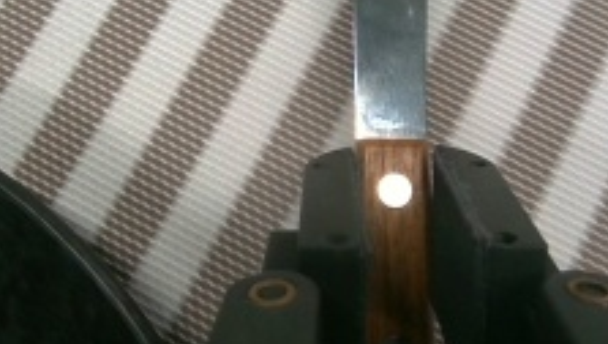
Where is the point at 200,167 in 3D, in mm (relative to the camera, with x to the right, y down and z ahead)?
(-21, -1, 126)

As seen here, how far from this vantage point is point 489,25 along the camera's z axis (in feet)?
0.41

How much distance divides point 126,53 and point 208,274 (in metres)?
0.05

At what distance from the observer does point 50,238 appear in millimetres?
102

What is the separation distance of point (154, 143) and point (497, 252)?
80 mm

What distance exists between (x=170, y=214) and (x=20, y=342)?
1.39 inches

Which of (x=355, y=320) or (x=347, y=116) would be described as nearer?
(x=355, y=320)

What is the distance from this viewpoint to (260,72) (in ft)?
0.42

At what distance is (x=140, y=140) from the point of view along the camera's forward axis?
12.8 centimetres

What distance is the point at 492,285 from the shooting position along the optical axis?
0.07m

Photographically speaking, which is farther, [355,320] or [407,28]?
[407,28]

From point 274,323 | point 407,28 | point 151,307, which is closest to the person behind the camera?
point 274,323

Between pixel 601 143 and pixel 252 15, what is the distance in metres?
0.08

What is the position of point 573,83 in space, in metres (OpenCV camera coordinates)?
(0.058, -0.019, 0.123)

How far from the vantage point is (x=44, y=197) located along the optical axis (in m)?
0.13

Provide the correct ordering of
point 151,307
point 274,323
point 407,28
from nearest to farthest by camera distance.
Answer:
point 274,323
point 407,28
point 151,307

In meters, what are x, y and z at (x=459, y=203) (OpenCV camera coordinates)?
(0.022, 0.004, 0.081)

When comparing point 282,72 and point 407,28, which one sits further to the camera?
point 282,72

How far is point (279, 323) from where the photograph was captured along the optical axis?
0.211ft

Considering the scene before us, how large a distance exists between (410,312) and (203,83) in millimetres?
68

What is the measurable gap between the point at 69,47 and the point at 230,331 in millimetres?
92

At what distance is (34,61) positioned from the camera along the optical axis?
0.433ft

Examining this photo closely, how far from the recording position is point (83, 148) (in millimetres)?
128
